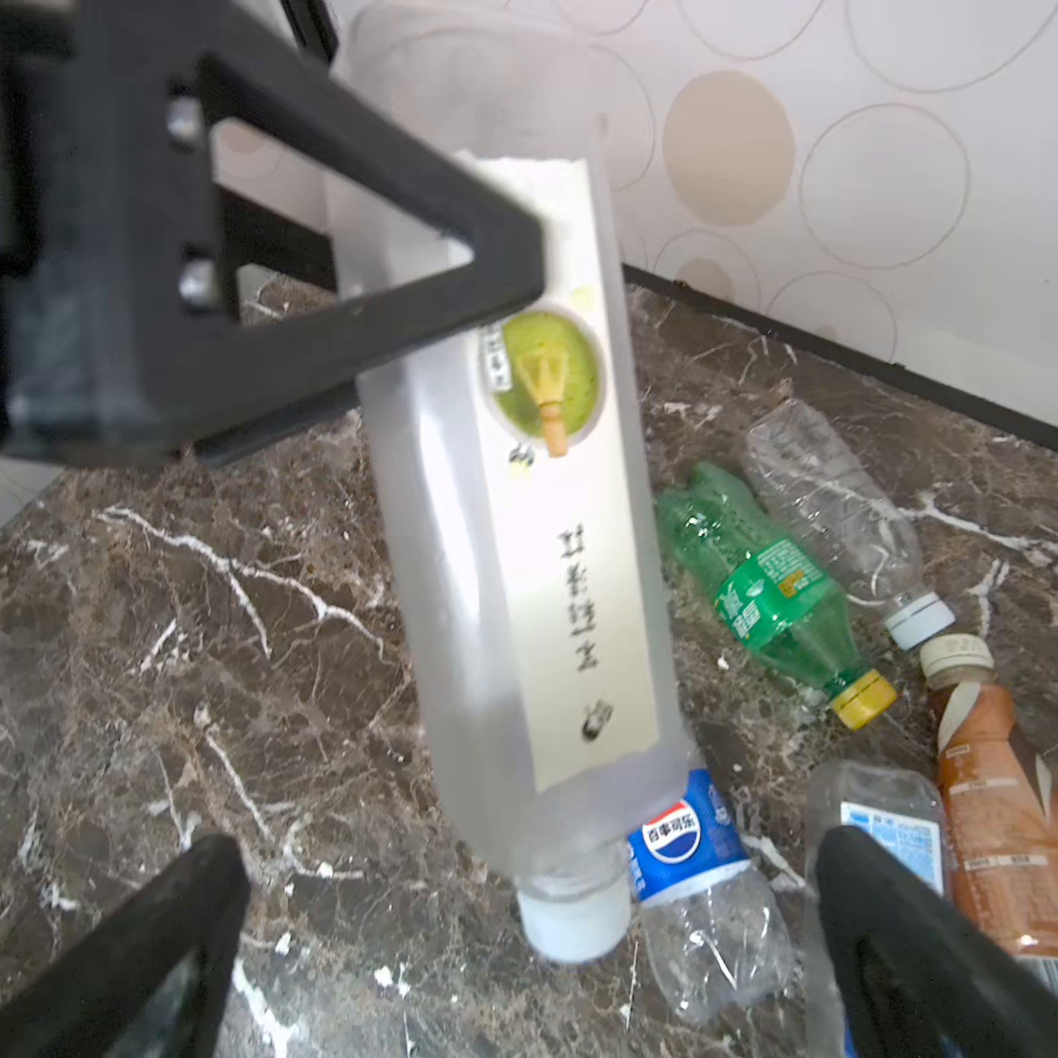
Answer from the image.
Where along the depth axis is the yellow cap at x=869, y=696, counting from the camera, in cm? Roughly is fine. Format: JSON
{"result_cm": 30}

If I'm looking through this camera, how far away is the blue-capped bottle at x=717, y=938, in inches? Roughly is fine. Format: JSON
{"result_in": 10}

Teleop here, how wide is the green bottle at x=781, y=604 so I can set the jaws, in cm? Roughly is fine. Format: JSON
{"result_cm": 6}

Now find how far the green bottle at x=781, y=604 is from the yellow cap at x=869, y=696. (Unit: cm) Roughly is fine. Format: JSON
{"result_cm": 6}

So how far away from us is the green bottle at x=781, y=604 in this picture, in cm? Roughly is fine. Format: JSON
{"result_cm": 32}

